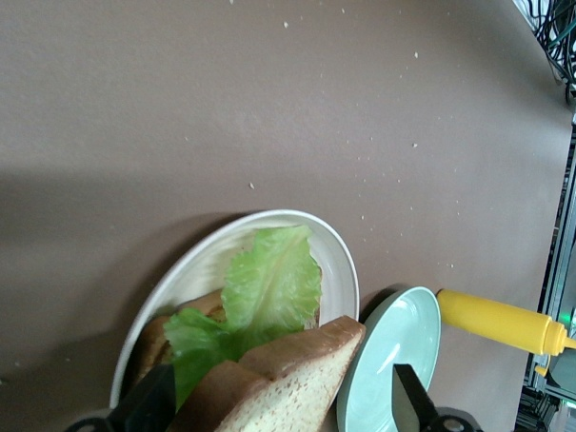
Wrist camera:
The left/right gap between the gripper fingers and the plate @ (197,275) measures 5.3 centimeters left.
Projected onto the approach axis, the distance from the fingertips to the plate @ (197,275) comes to 5.0 centimeters.
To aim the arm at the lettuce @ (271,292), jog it 1.2 centimeters left and 1.9 centimeters up.
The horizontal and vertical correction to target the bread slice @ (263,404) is 0.7 centimeters left and 0.5 centimeters down.
